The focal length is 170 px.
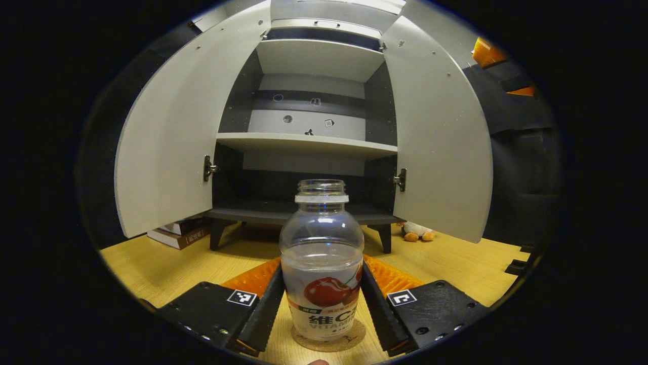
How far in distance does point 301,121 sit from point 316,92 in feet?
0.57

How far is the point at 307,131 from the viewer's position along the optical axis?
1.966 ft

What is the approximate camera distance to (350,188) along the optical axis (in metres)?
0.62

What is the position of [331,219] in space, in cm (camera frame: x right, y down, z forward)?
(0.5, 2.5, 10.0)

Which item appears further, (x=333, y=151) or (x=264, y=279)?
(x=333, y=151)

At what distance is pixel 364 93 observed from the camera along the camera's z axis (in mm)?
611

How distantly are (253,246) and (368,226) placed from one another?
12.82 inches

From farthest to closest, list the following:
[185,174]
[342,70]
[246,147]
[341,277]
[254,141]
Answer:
[342,70] > [246,147] > [254,141] > [185,174] > [341,277]

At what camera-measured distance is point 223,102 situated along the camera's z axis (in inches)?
10.90

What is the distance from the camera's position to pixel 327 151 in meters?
0.46

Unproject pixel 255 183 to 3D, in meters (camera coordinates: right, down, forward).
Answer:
(-0.252, -0.006, 0.569)

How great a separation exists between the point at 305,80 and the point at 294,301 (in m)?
0.78

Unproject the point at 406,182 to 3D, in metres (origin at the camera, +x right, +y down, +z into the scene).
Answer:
(0.195, -0.006, 0.346)

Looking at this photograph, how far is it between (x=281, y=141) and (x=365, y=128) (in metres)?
0.42

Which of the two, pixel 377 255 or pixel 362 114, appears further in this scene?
pixel 362 114

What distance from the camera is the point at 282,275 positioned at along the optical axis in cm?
10.8

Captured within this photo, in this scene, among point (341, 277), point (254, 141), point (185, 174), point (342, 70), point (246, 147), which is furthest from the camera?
point (342, 70)

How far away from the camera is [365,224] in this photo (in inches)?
14.13

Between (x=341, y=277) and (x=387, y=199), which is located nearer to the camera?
(x=341, y=277)

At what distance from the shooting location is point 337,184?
0.344ft

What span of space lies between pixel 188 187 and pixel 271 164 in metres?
0.37

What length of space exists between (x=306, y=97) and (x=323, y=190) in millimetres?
635

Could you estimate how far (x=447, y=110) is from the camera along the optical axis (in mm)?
198
